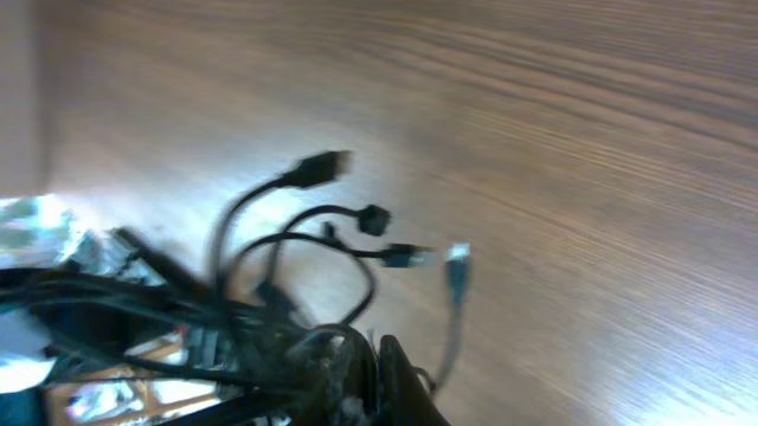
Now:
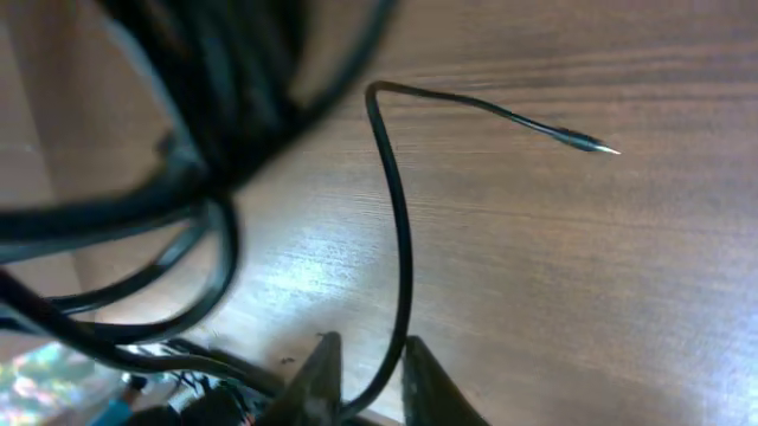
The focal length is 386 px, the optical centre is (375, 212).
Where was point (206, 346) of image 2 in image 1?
[153, 246]
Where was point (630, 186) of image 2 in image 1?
[636, 211]
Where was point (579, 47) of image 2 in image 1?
[640, 55]
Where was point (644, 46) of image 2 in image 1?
[706, 74]
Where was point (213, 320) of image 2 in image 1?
[168, 223]
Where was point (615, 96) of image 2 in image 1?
[656, 116]
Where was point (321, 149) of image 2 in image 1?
[336, 81]
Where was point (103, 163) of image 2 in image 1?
[97, 26]
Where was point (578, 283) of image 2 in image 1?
[550, 291]
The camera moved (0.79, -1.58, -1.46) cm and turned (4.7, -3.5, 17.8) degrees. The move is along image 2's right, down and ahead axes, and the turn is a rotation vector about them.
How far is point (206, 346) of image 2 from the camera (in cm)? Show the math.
Match in image 1: (153, 246)
Lens distortion: small
Without the rotation = (153, 246) rotated by (-4.7, 3.5, -17.8) degrees = (205, 338)
Shift in y = 338 - 346 = -8 px, too small to triangulate
Estimated depth ≈ 57.8 cm
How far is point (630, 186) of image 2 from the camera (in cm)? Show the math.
Match in image 1: (636, 211)
Lens distortion: small
Without the rotation = (636, 211) rotated by (-4.7, 3.5, -17.8) degrees = (661, 156)
Shift in x = 661 - 630 = 31 px
Pixels from centre = 661 - 375 = 286 px
Depth = (focal length · move right - pixels from centre · move ahead) / shift = (386 · 0.79 - 286 · (-1.46)) / 31 = (304.94 - (-417.56)) / 31 = 722.5 / 31 = 23.3 cm
